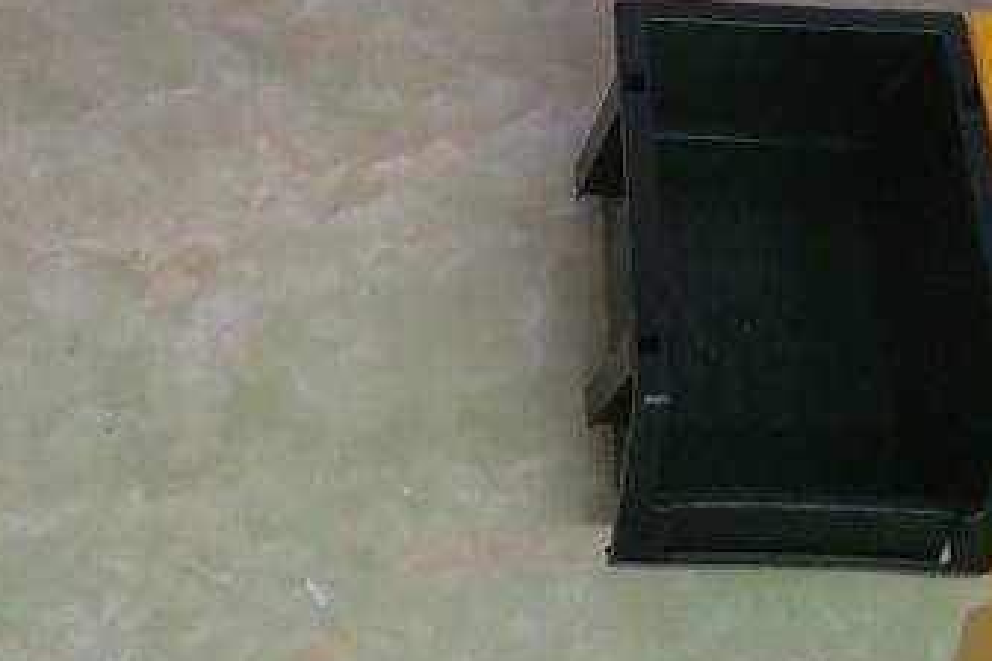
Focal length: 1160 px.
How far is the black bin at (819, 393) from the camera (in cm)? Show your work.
True size ≈ 18.1 cm
Opposite edges: (810, 10), (810, 562)
Apparent size = 562 − 10 = 552 px
Distance = focal length × true size / apparent size = 1160 × 18.1 / 552 = 38.0 cm
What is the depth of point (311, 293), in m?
0.429
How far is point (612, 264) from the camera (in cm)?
41.9
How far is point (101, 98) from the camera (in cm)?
46.1
